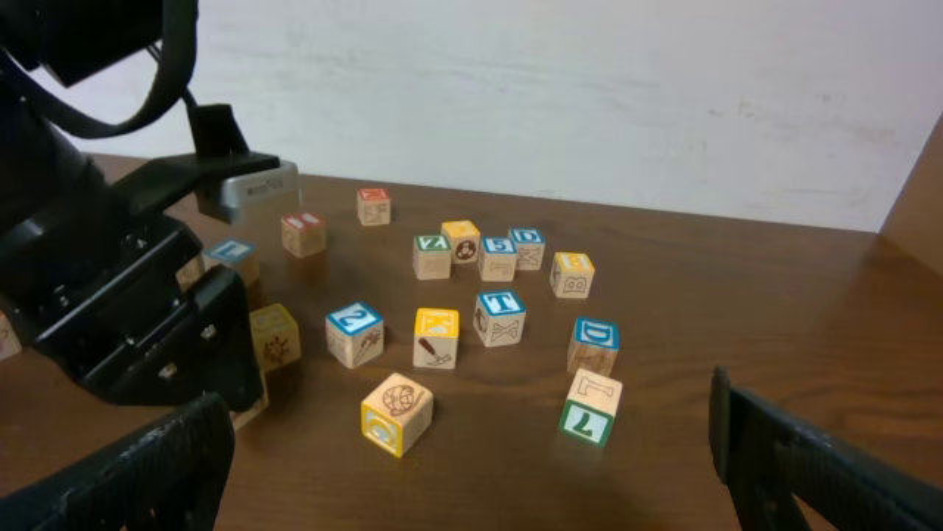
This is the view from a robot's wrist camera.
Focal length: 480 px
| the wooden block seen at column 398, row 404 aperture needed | 1.5 inches |
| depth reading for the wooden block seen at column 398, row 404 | 10.6 inches |
